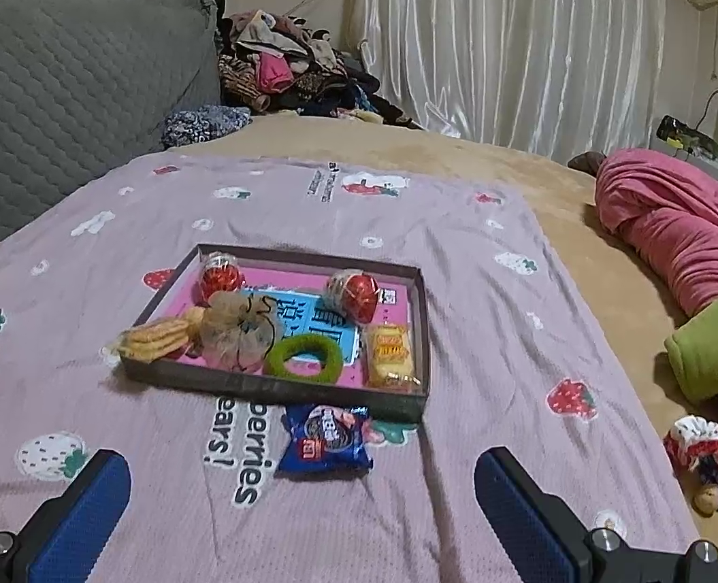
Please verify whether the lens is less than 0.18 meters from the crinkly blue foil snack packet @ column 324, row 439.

No

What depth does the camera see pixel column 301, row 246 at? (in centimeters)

60.3 centimeters

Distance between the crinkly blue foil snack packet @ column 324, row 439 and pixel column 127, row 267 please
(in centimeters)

40.4 centimeters

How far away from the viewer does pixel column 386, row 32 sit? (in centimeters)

221.9 centimeters

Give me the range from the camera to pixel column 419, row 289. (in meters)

0.519 meters

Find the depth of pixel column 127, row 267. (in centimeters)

53.0 centimeters

